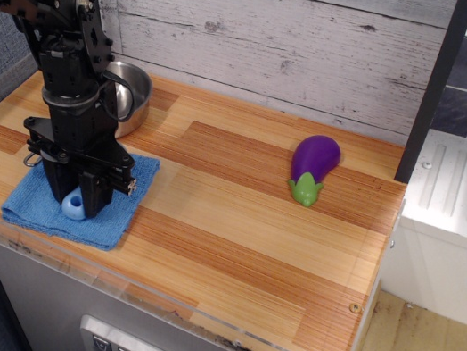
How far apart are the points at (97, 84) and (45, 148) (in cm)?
7.3
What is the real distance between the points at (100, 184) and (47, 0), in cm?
15.0
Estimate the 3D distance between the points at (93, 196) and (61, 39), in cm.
11.9
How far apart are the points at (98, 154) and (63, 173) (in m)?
0.06
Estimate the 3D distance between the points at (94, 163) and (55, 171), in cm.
4.1
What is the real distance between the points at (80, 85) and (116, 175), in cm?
7.7
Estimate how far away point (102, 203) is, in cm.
44.6
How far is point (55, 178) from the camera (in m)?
0.43
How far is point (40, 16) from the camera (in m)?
0.31
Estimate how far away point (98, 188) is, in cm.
41.3
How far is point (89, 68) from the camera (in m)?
0.36
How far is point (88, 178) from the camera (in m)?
0.41
